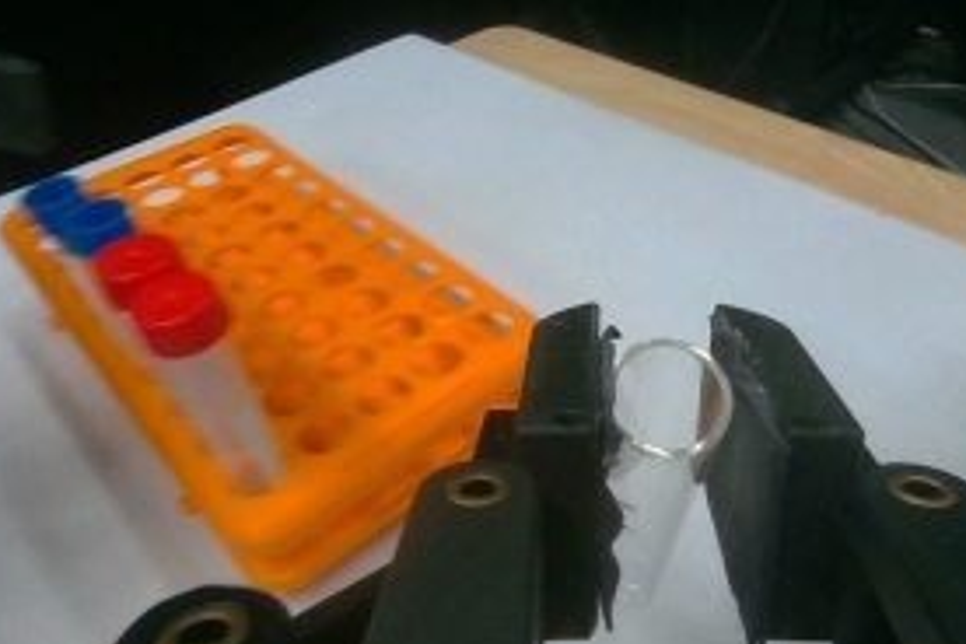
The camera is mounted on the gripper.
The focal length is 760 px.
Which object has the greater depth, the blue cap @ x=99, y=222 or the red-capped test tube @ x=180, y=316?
the blue cap
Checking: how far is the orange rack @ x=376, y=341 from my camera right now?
27.0cm
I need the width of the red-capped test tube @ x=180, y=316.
1.7cm
